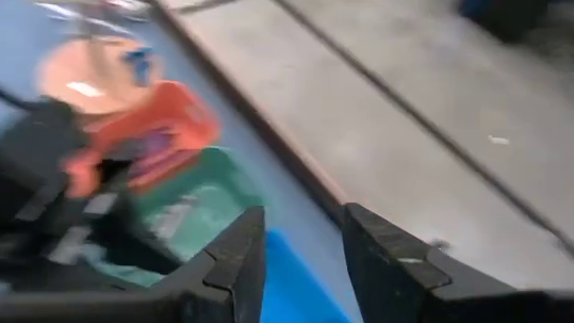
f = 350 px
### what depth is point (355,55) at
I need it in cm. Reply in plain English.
Point (355,55) lies at roughly 202.7 cm from the camera.

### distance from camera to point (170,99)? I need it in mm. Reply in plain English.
The distance from the camera to point (170,99) is 404 mm.

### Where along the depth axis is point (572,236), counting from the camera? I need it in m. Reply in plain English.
From the lens, point (572,236) is about 1.602 m away.

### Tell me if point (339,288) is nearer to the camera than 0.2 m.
no

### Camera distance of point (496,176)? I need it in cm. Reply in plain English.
The depth of point (496,176) is 172.1 cm.

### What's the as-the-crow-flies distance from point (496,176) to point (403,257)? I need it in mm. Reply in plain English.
A straight line from point (496,176) to point (403,257) would be 1924 mm long.

